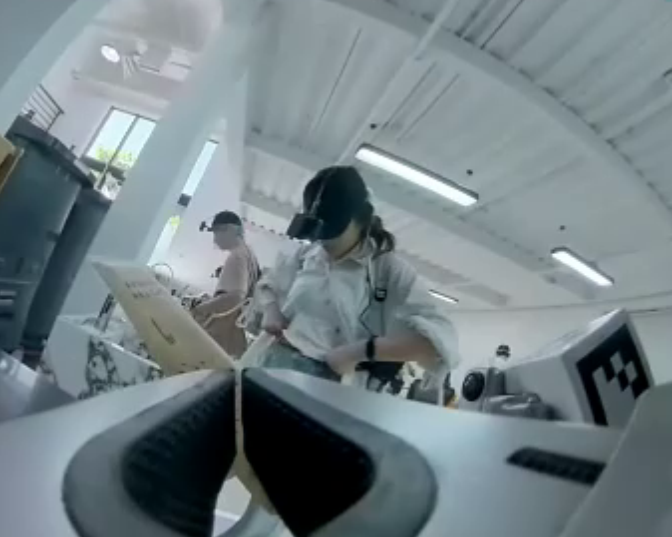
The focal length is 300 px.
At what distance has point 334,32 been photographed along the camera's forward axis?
1.697m

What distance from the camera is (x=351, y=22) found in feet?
4.623

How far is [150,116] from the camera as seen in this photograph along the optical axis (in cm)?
411.3

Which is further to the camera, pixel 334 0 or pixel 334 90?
pixel 334 90

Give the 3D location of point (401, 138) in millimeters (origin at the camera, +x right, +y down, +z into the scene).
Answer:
(631, -1129, 2629)

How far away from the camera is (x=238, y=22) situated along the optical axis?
4.660 ft

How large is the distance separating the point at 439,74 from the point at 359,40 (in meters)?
0.595

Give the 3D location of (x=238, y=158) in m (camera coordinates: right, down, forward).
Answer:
(-1.047, -1.229, 3.087)

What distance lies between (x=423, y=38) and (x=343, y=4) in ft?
1.547

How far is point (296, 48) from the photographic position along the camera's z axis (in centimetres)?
186.5

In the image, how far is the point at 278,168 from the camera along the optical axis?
3298mm

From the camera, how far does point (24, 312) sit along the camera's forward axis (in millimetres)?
800

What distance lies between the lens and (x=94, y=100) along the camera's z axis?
3871 mm

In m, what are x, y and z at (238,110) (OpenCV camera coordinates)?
(-0.795, -1.386, 2.312)

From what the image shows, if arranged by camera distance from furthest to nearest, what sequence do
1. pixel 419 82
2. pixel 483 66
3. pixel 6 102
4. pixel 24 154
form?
pixel 419 82 > pixel 483 66 > pixel 24 154 > pixel 6 102

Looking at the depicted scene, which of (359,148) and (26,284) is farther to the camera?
(359,148)

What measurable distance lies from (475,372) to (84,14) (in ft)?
3.601

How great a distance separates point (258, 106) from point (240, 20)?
117.9 cm

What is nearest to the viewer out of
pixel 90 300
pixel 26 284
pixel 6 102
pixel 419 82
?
pixel 6 102

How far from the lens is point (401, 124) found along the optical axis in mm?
2455

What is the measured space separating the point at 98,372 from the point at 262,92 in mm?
2561

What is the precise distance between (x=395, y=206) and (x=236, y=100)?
6.530 feet

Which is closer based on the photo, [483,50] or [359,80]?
[483,50]
